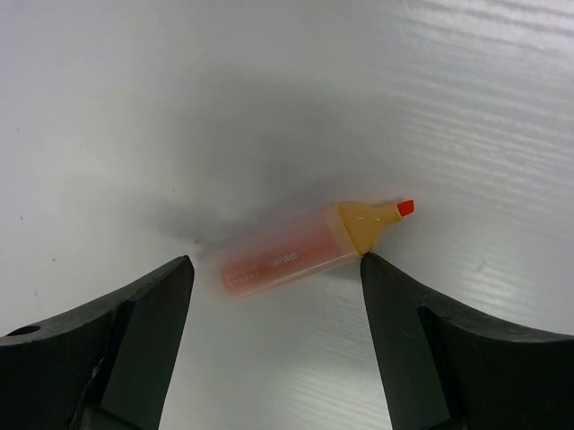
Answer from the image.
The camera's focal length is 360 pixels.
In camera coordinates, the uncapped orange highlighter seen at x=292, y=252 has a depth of 6.0 inches.
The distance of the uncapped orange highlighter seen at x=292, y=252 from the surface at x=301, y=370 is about 2.8 inches.
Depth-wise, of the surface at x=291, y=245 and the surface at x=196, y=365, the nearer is the surface at x=291, y=245.
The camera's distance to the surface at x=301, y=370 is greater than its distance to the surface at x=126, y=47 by 1.5 inches.
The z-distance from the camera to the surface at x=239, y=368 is 7.5 inches.
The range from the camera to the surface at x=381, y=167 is 5.4 inches.
